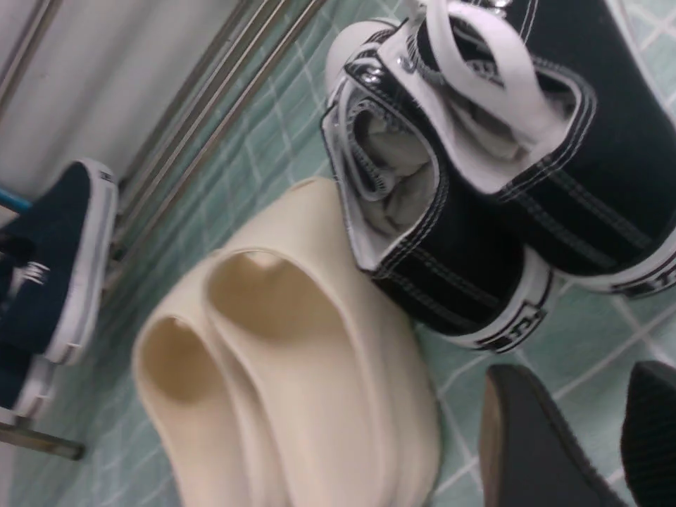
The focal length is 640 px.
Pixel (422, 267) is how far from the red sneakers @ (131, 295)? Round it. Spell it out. Not visible
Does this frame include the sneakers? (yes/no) Yes
